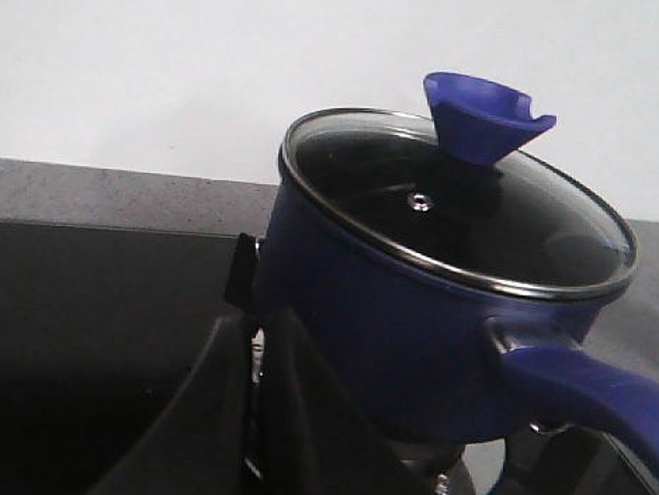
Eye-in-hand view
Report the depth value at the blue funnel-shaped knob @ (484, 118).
0.287 m.

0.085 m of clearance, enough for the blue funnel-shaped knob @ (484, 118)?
Yes.

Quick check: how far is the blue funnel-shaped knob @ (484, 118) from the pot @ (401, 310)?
0.086 m.

